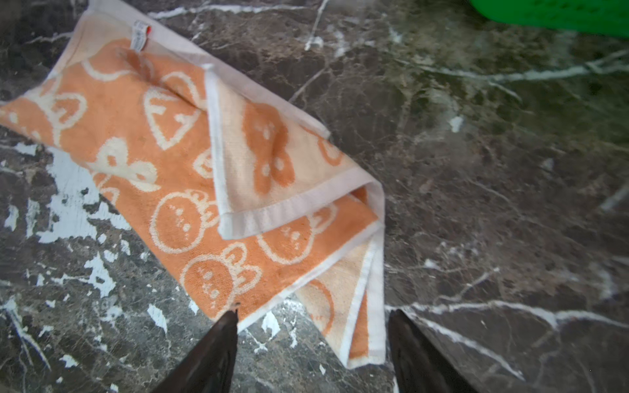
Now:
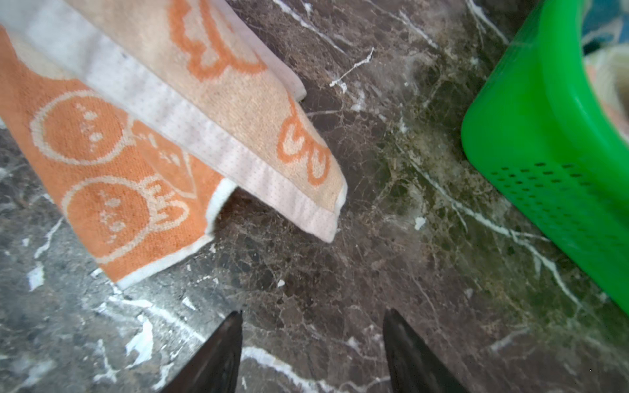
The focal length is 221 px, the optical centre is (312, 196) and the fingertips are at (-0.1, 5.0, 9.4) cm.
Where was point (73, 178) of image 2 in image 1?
[181, 263]
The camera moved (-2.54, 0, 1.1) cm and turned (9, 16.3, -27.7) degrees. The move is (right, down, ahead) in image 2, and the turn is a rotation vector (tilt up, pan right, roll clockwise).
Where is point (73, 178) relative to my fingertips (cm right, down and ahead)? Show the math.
In image 1: (181, 263)
Lens distortion: small, but non-square pixels can throw off triangulation
Depth by eye ≈ 13.2 cm
Right of the camera = (x - centre x) × depth / focal length = (73 - 312) × 13.2 / 221 = -14.3 cm
Down from the camera = (y - centre y) × depth / focal length = (178 - 196) × 13.2 / 221 = -1.1 cm
From the fingertips = (right, down, depth) - fingertips = (-14.3, -1.1, 13.2) - (-0.1, 5.0, 9.4) = (-14.2, -6.1, 3.8) cm
Between the fingers? no
